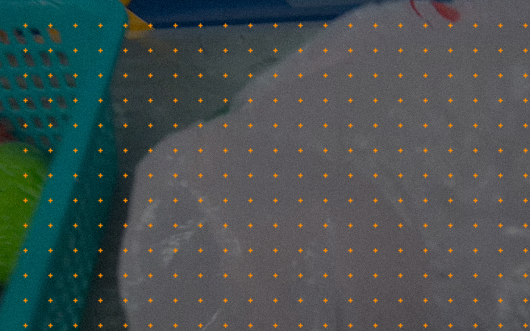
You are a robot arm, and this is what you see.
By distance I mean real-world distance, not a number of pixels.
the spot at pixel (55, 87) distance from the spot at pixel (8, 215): 4 inches
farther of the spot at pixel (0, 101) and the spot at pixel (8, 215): the spot at pixel (0, 101)
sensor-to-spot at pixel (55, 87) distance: 13 inches
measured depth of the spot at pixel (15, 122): 13 inches
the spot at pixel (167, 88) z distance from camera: 16 inches
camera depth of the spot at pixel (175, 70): 17 inches
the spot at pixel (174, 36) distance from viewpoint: 18 inches
